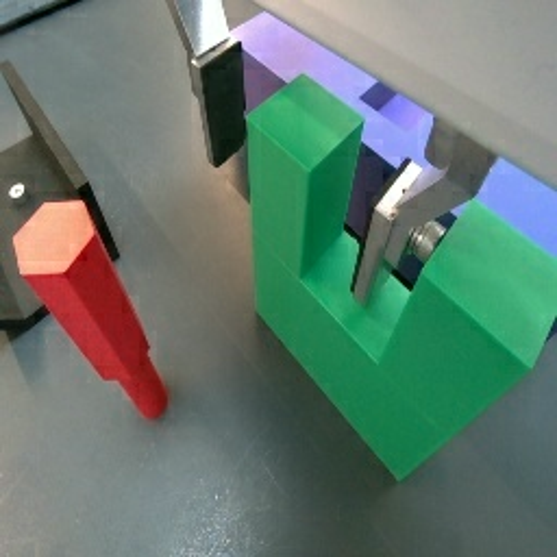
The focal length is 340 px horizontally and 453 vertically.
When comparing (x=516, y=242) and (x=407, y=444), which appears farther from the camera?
(x=407, y=444)

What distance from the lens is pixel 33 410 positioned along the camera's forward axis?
173mm

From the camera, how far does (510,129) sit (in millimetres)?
59

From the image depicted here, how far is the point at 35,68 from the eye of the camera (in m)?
0.31

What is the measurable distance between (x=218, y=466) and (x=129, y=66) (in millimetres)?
280

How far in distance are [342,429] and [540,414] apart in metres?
0.10

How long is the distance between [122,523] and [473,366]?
150 mm

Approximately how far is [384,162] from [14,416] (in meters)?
0.21

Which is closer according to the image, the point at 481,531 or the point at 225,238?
the point at 481,531

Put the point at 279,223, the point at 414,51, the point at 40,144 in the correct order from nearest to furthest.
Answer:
the point at 414,51 → the point at 279,223 → the point at 40,144

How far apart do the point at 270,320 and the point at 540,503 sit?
0.14 metres

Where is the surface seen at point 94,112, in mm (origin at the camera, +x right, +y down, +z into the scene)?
(-148, -104, 280)

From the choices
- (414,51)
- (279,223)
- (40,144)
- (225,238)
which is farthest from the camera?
(40,144)

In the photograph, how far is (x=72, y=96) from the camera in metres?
0.29

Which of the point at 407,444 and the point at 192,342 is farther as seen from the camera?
the point at 192,342

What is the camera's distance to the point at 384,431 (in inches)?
5.79

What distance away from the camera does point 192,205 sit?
235 mm

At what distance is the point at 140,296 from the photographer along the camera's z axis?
203mm

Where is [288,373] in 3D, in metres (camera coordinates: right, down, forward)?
(0.009, 0.038, 0.183)

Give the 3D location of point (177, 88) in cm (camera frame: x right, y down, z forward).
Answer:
(-8.3, -12.5, 29.5)

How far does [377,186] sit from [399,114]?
0.212 ft

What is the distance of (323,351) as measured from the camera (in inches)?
6.16

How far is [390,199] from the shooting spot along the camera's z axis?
0.11 metres
